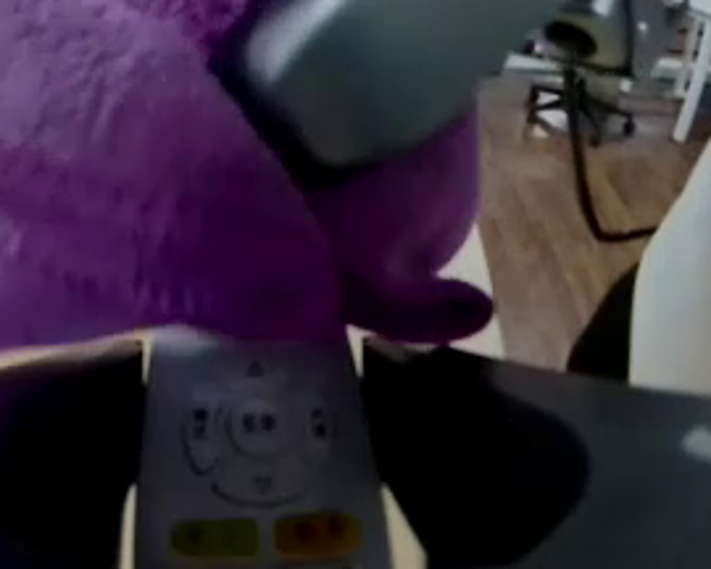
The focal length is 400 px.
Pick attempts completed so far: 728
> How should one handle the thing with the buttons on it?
Grip its sides gently, avoiding the buttons.
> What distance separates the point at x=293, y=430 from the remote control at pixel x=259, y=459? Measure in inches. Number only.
0.3
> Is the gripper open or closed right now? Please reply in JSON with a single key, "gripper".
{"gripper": "closed"}
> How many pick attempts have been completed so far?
728 pick attempts
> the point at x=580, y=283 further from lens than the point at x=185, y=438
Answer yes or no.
Yes.
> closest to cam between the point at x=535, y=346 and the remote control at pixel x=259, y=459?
remote control at pixel x=259, y=459
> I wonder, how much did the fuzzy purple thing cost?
Can't tell from the photo.
